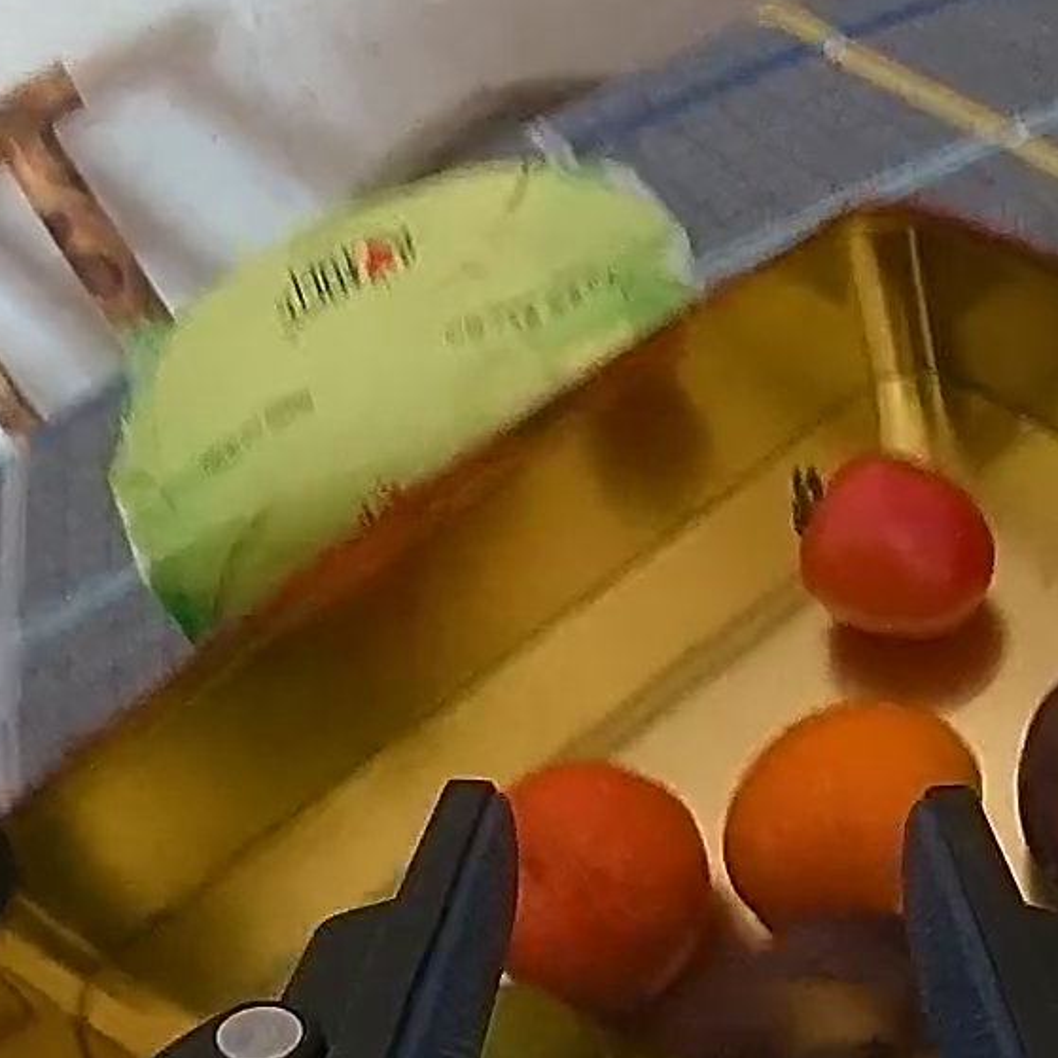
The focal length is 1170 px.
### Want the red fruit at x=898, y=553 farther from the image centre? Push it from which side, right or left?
left

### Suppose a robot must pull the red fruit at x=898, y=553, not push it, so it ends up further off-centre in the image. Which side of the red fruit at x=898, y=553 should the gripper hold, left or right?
right

